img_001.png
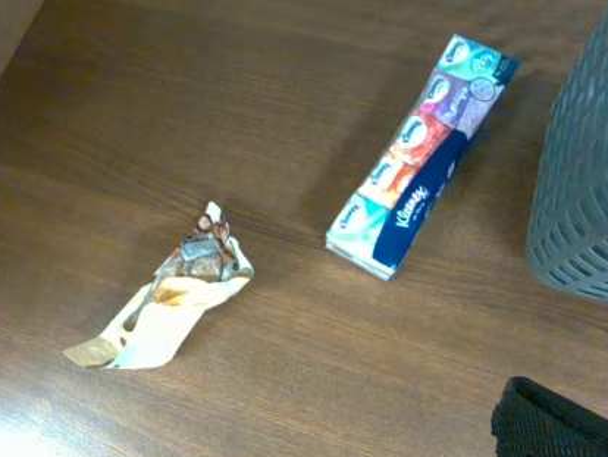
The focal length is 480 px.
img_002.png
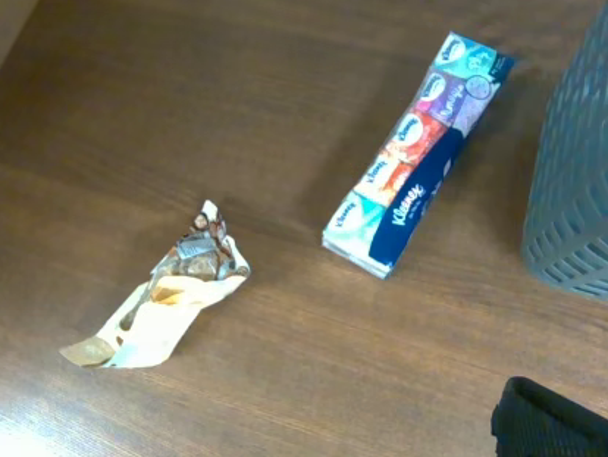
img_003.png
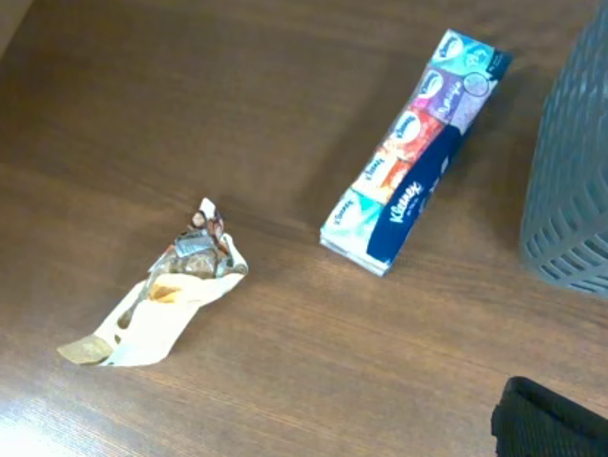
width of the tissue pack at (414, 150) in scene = 6.6 centimeters
